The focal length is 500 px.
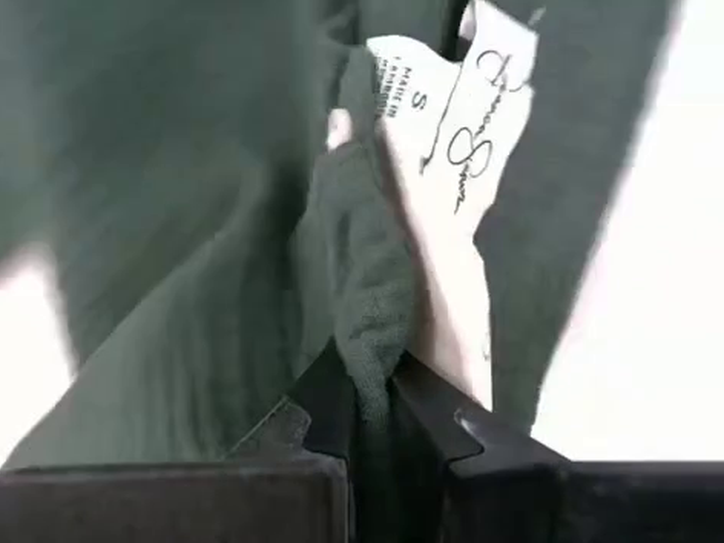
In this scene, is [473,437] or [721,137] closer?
[473,437]

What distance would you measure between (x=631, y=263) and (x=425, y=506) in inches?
4.54

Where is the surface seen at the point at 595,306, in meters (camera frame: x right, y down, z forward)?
(0.070, 0.010, 0.155)

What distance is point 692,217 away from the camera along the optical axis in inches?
5.81

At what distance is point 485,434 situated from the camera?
0.065 metres

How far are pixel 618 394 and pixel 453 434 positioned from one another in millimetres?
112

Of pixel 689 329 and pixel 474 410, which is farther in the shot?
pixel 689 329

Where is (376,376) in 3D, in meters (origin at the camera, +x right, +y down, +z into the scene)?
(0.002, 0.018, 0.086)

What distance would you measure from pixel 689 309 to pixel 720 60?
68mm

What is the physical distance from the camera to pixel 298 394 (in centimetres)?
7.6

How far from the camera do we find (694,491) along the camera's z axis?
1.47 inches

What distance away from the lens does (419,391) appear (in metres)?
0.079

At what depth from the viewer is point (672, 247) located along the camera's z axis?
0.149 metres

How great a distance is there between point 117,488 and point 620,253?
0.153 metres

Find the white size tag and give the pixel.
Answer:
(459, 164)

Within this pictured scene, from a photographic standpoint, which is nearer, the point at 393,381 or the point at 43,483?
the point at 43,483

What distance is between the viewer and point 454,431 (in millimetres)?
66

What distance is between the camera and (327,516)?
0.036 metres
